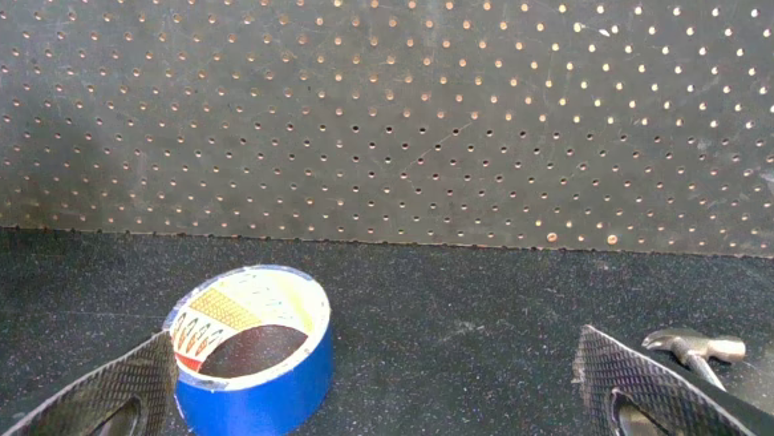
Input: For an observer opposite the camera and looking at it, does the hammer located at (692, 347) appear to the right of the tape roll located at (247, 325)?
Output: no
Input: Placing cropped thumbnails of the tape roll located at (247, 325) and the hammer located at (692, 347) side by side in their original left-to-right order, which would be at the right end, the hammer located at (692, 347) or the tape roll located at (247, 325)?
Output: the hammer
